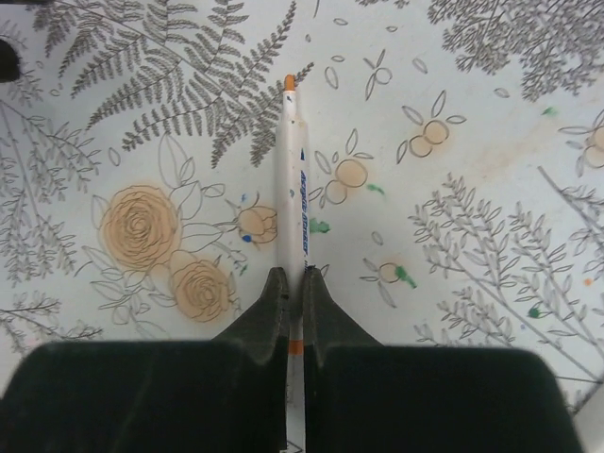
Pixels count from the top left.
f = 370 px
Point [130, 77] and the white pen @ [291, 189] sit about 9 centimetres from each other.
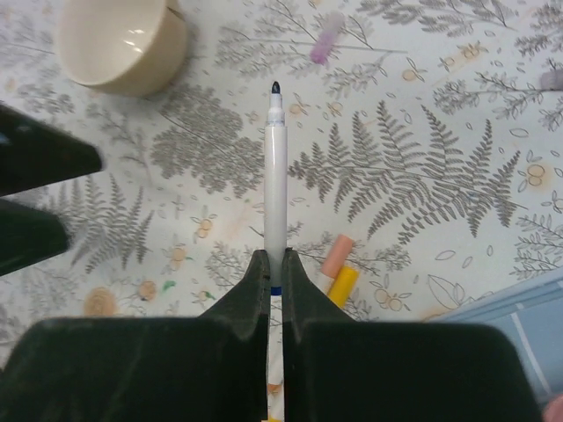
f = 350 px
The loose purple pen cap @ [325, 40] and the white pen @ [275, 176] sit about 19 centimetres from each other.
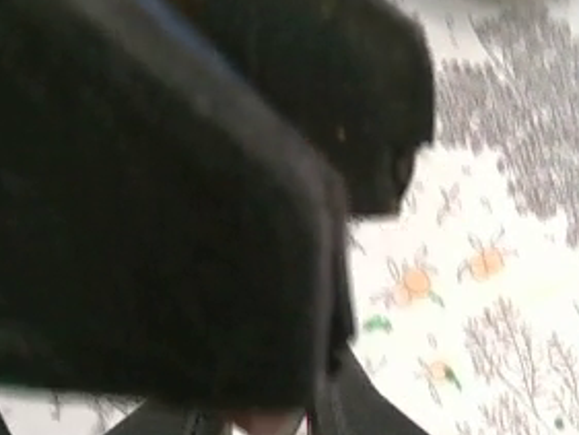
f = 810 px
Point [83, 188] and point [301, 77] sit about 2 centimetres from each other.
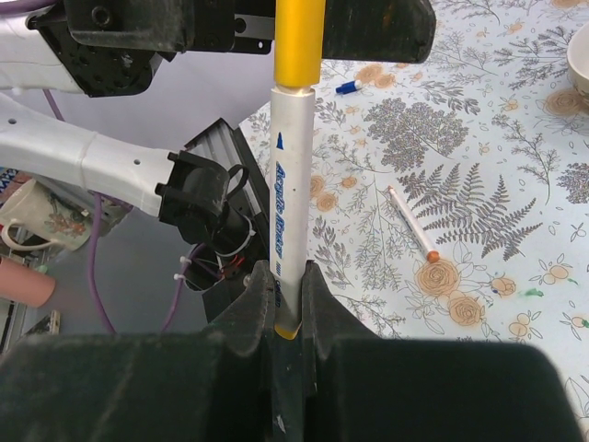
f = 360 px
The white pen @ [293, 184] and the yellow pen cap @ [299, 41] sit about 4 centimetres from each other.
